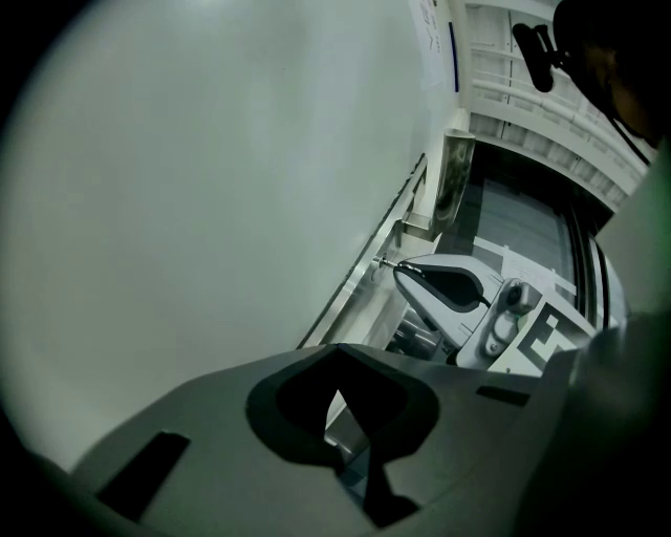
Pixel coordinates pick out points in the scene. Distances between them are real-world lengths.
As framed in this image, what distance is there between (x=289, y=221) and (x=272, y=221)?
0.01 m

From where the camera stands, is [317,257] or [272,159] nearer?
[272,159]

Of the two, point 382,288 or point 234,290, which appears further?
point 382,288

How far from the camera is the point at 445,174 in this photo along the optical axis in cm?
11.0

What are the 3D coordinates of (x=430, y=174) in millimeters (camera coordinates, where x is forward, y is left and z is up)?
(285, -208, 202)

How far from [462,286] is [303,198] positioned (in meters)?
0.17

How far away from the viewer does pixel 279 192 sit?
0.226ft

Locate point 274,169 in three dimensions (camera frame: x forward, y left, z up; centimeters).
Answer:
(6.2, 2.7, 4.4)

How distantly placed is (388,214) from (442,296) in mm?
109

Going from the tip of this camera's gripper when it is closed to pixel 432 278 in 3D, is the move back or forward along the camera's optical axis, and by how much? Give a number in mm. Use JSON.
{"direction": "forward", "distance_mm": 37}

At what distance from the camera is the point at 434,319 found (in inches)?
5.11

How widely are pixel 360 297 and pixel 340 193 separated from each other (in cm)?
11.8

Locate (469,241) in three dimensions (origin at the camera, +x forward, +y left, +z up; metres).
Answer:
(0.592, -0.615, 0.116)

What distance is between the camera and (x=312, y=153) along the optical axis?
72 mm

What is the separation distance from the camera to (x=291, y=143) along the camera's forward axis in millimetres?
61

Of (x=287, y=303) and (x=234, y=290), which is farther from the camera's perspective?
(x=287, y=303)

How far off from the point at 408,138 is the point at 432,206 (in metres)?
0.16

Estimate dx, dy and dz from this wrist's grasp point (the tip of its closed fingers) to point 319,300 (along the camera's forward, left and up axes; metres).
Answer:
(0.027, 0.022, 0.024)

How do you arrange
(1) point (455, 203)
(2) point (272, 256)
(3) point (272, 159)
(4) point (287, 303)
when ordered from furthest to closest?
(1) point (455, 203), (4) point (287, 303), (2) point (272, 256), (3) point (272, 159)

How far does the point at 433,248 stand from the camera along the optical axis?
0.31 meters

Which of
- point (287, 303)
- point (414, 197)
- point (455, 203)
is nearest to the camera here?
point (287, 303)

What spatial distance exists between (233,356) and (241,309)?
0.04 meters

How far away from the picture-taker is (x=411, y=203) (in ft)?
0.64

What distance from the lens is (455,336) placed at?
0.387 feet

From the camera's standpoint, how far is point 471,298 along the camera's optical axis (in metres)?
0.13

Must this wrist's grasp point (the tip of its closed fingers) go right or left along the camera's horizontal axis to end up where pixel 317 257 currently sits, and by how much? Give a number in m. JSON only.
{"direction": "left", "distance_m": 0.021}

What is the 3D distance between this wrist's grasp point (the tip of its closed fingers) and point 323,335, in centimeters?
4.3
